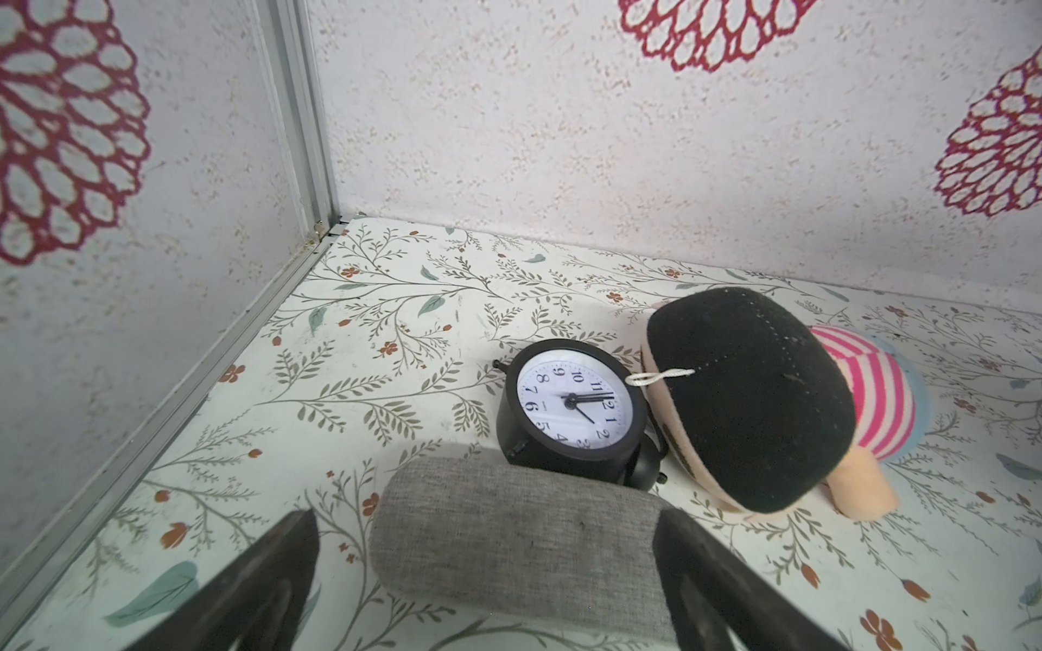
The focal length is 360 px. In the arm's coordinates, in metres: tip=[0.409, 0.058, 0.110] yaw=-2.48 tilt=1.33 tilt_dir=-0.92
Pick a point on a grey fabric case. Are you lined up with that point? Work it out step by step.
Grey fabric case: pixel (519, 536)
Where the gripper would land if lowered vertically: (482, 620)
Offset right in the image ≈ 0.014 m
Offset up in the image ≈ 0.027 m
Image right, in the arm's axes = (cos(yaw), sin(yaw)) = (cos(-2.48), sin(-2.48)) = (-0.789, -0.614)
Image up, in the arm's axes = (-sin(yaw), cos(yaw)) = (0.614, -0.789)
Move = offset right × image right + offset up × image up = 0.014 × (-0.789, -0.614) + 0.027 × (0.614, -0.789) = (0.006, -0.030) m
New position = tip + move = (0.409, 0.058) + (0.006, -0.030) = (0.415, 0.028) m
Distance to move = √(0.006² + (-0.030)²) = 0.031 m
Lined up (within 0.02 m)? 0.031 ≥ 0.02, so no
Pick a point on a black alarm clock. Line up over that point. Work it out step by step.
Black alarm clock: pixel (569, 408)
Where the gripper would land if lowered vertically: (482, 620)
Offset right in the image ≈ 0.048 m
Offset up in the image ≈ 0.094 m
Image right, in the arm's axes = (cos(yaw), sin(yaw)) = (cos(-2.48), sin(-2.48)) = (-0.789, -0.614)
Image up, in the arm's axes = (-sin(yaw), cos(yaw)) = (0.614, -0.789)
Move = offset right × image right + offset up × image up = 0.048 × (-0.789, -0.614) + 0.094 × (0.614, -0.789) = (0.020, -0.104) m
New position = tip + move = (0.409, 0.058) + (0.020, -0.104) = (0.429, -0.046) m
Distance to move = √(0.020² + (-0.104)²) = 0.106 m
Lined up already (within 0.02 m)? 0.106 ≥ 0.02, so no
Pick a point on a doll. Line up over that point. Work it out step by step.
Doll: pixel (749, 406)
Where the gripper would land if lowered vertically: (482, 620)
Offset right in the image ≈ 0.129 m
Offset up in the image ≈ 0.072 m
Image right, in the arm's axes = (cos(yaw), sin(yaw)) = (cos(-2.48), sin(-2.48)) = (-0.789, -0.614)
Image up, in the arm's axes = (-sin(yaw), cos(yaw)) = (0.614, -0.789)
Move = offset right × image right + offset up × image up = 0.129 × (-0.789, -0.614) + 0.072 × (0.614, -0.789) = (-0.058, -0.136) m
New position = tip + move = (0.409, 0.058) + (-0.058, -0.136) = (0.351, -0.078) m
Distance to move = √((-0.058)² + (-0.136)²) = 0.148 m
Lined up already (within 0.02 m)? 0.148 ≥ 0.02, so no
